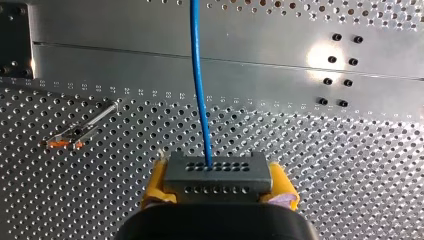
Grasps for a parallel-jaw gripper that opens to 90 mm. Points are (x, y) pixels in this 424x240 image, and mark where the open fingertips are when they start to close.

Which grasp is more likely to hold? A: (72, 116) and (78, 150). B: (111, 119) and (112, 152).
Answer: A

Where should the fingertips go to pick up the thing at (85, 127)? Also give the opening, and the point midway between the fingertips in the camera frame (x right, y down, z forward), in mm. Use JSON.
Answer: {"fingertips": [[41, 134], [109, 136]], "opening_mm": 70, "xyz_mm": [-143, 7, 315]}

